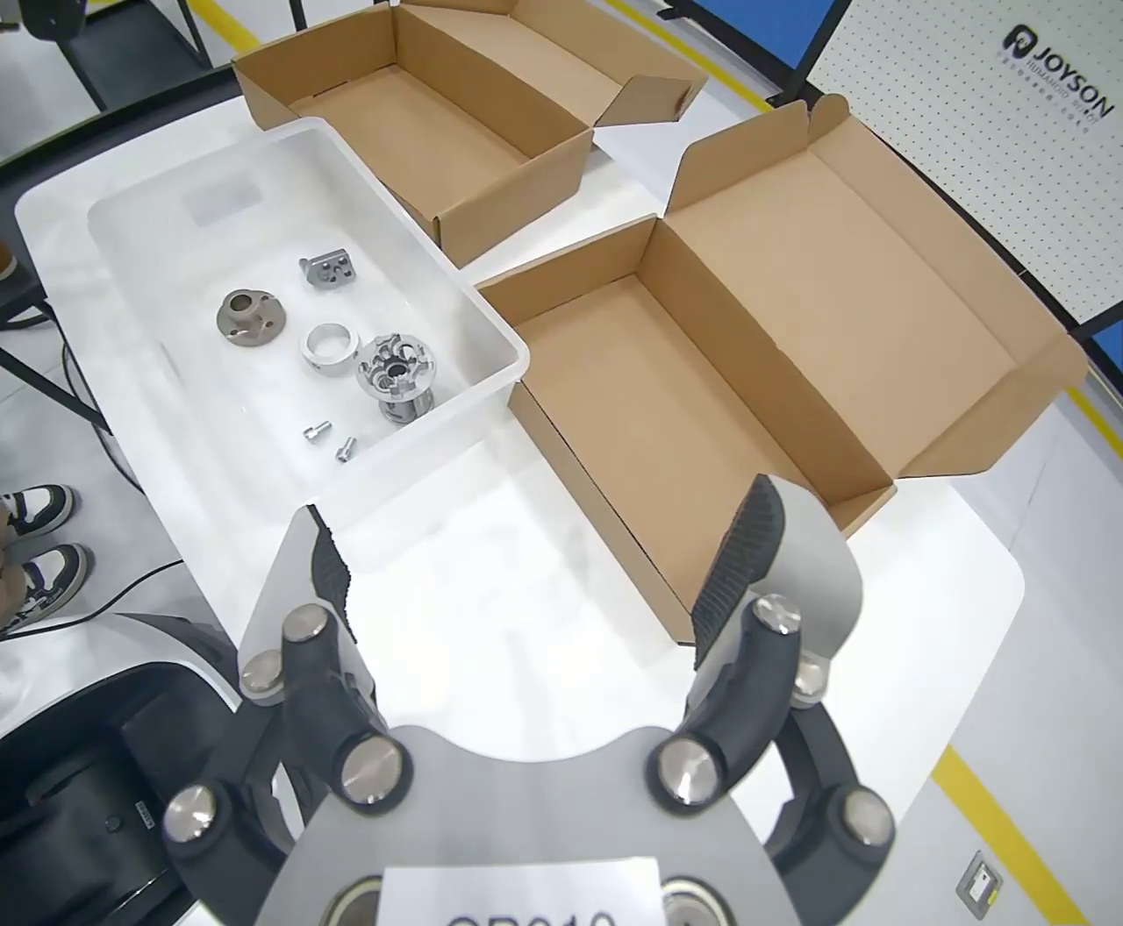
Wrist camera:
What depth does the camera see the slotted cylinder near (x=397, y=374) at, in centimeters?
approx. 31 cm
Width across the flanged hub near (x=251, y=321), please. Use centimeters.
approx. 6 cm
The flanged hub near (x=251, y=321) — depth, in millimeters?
approx. 348 mm
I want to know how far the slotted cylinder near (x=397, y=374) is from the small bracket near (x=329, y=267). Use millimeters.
approx. 158 mm
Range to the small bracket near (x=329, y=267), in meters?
approx. 0.38 m
